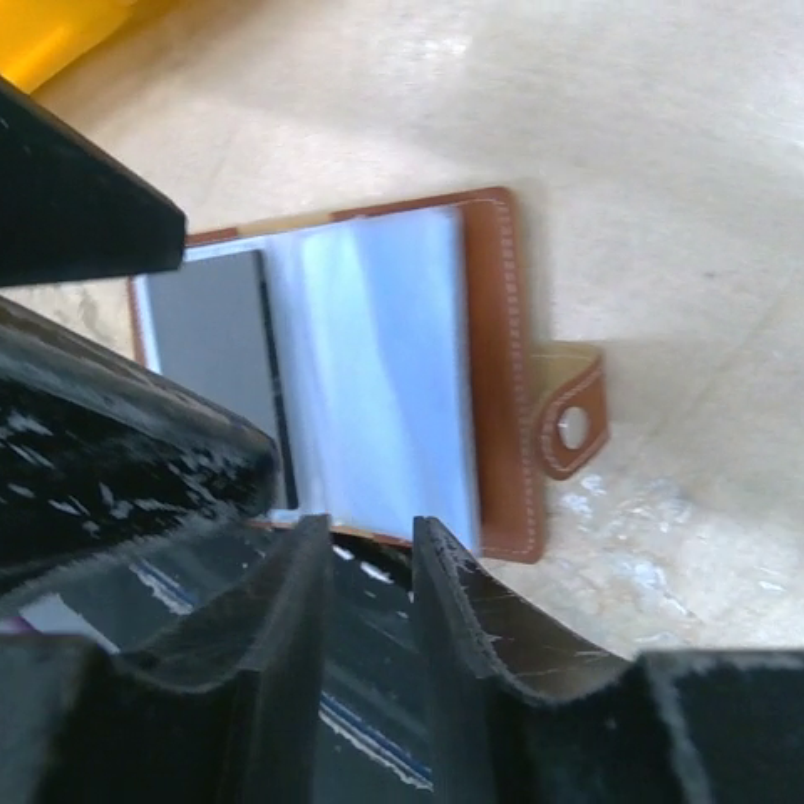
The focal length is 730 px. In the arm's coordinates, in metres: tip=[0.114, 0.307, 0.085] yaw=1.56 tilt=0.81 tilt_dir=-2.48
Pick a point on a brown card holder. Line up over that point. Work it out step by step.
Brown card holder: at (535, 381)
Going straight down, the gripper lands at: (503, 465)
Offset right in the image ≈ 0.007 m
Offset up in the image ≈ 0.024 m
Image right, in the arm's axes = (cos(yaw), sin(yaw)) = (cos(1.56), sin(1.56)) = (0.011, 1.000)
Image up, in the arm's axes = (-sin(yaw), cos(yaw)) = (-1.000, 0.011)
Move = offset right * image right + offset up * image up = 0.007 * (0.011, 1.000) + 0.024 * (-1.000, 0.011) = (-0.024, 0.007) m
Target = tip + move = (0.114, 0.307) + (-0.024, 0.007) = (0.090, 0.314) m
Distance to move = sqrt((-0.024)^2 + 0.007^2) = 0.025 m
Lined up before moving (within 0.02 m)? 0.025 >= 0.02, so no
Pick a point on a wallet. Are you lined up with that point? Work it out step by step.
Wallet: at (426, 411)
Going straight down, the gripper lands at: (503, 465)
Offset right in the image ≈ -0.021 m
Offset up in the image ≈ 0.014 m
Image right, in the arm's axes = (cos(yaw), sin(yaw)) = (cos(1.56), sin(1.56)) = (0.011, 1.000)
Image up, in the arm's axes = (-sin(yaw), cos(yaw)) = (-1.000, 0.011)
Move = offset right * image right + offset up * image up = -0.021 * (0.011, 1.000) + 0.014 * (-1.000, 0.011) = (-0.014, -0.021) m
Target = tip + move = (0.114, 0.307) + (-0.014, -0.021) = (0.100, 0.286) m
Distance to move = sqrt((-0.014)^2 + (-0.021)^2) = 0.025 m
Lined up (within 0.02 m)? 0.025 >= 0.02, so no
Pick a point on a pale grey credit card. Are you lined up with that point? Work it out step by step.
Pale grey credit card: at (210, 305)
Going straight down, the gripper lands at: (503, 465)
Offset right in the image ≈ -0.103 m
Offset up in the image ≈ 0.041 m
Image right, in the arm's axes = (cos(yaw), sin(yaw)) = (cos(1.56), sin(1.56)) = (0.011, 1.000)
Image up, in the arm's axes = (-sin(yaw), cos(yaw)) = (-1.000, 0.011)
Move = offset right * image right + offset up * image up = -0.103 * (0.011, 1.000) + 0.041 * (-1.000, 0.011) = (-0.042, -0.103) m
Target = tip + move = (0.114, 0.307) + (-0.042, -0.103) = (0.072, 0.204) m
Distance to move = sqrt((-0.042)^2 + (-0.103)^2) = 0.111 m
Lined up (within 0.02 m)? 0.111 >= 0.02, so no
